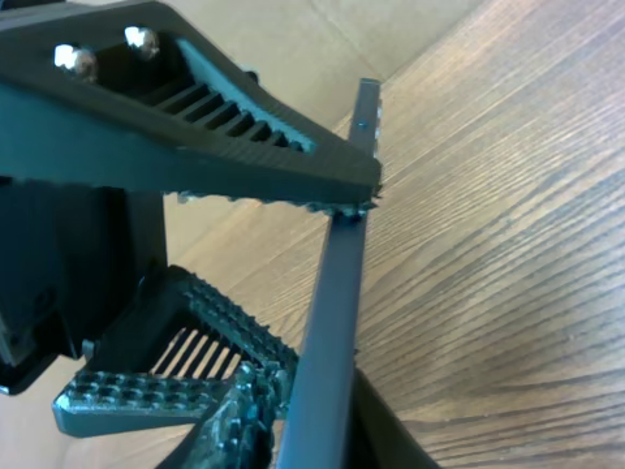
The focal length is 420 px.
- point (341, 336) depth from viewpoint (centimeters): 8
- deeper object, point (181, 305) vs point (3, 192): point (181, 305)
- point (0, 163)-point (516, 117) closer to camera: point (0, 163)
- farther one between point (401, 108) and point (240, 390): point (401, 108)
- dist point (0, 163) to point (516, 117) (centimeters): 34
